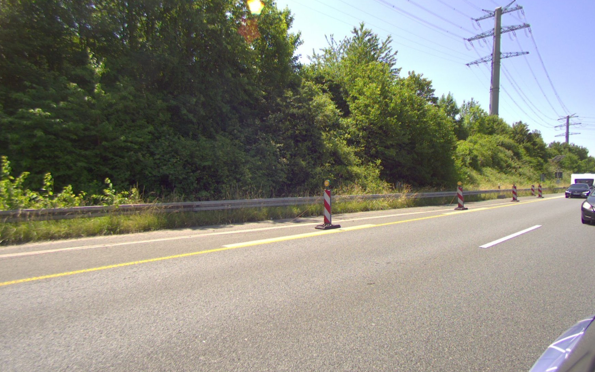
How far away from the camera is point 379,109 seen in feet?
73.5

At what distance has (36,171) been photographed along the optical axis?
11.4 m

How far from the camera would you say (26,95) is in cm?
1256

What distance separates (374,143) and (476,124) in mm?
40842

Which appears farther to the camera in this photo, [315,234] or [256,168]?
[256,168]

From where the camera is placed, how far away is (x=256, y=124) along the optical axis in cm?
2015

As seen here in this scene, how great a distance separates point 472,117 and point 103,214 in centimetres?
6197

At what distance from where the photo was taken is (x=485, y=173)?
1599 inches

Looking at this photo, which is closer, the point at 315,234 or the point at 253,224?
the point at 315,234

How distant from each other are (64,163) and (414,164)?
23391 millimetres

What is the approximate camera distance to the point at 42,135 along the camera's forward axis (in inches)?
424

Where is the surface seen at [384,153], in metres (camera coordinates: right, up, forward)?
(6.50, 2.32, 25.34)

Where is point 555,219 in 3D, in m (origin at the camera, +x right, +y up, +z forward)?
(9.95, -1.24, 13.28)

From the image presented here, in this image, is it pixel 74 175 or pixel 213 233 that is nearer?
pixel 213 233

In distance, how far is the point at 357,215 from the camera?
1454cm

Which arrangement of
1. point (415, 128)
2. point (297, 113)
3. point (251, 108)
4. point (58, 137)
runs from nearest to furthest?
point (58, 137) < point (297, 113) < point (251, 108) < point (415, 128)

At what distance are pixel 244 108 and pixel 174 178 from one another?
27.0 feet

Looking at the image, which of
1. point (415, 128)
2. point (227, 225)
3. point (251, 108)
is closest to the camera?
point (227, 225)

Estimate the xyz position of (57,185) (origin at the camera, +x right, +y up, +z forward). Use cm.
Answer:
(-873, 2, 1206)

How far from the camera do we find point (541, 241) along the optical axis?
845cm

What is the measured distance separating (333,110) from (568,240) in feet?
55.5

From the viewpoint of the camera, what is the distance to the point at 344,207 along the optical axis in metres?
16.0

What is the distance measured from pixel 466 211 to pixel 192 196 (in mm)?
12813
